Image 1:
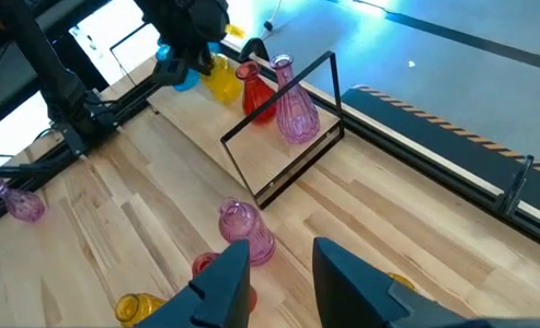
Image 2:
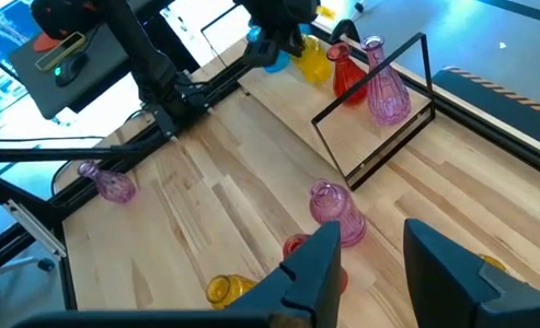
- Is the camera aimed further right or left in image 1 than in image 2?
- right
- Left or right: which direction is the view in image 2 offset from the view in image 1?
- left
